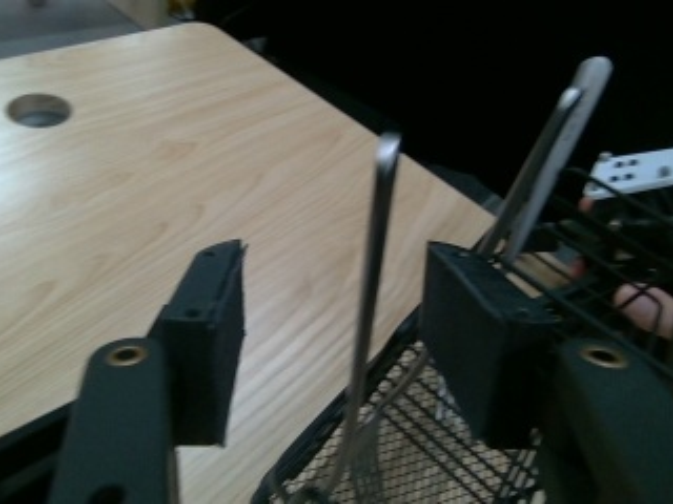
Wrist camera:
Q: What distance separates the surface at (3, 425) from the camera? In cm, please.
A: 20
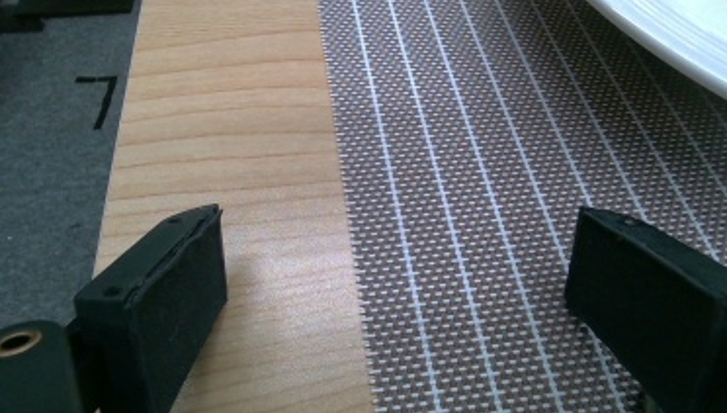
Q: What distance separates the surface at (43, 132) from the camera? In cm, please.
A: 95
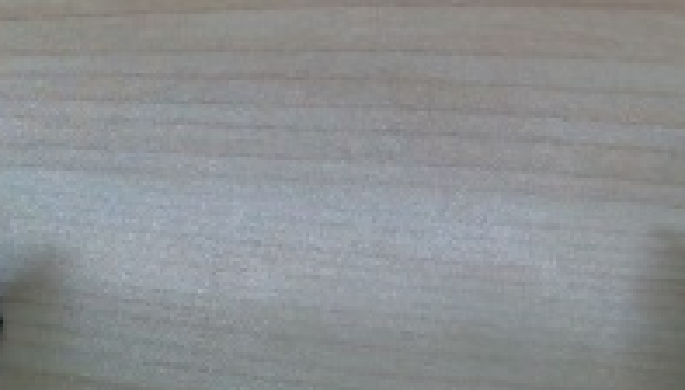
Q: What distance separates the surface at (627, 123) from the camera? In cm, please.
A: 11
